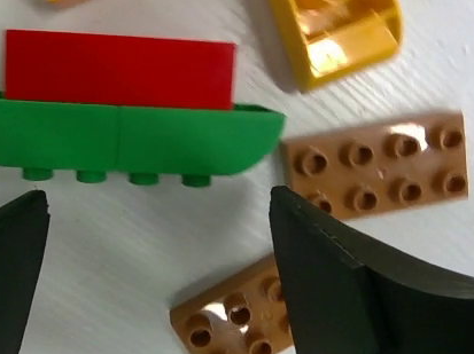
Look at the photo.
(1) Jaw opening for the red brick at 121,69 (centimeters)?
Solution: 2 cm
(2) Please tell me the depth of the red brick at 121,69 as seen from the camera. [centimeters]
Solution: 12 cm
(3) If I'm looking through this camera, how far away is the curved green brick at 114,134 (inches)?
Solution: 5 in
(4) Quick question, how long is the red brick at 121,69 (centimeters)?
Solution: 6 cm
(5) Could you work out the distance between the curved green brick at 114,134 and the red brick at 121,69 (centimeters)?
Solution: 2 cm
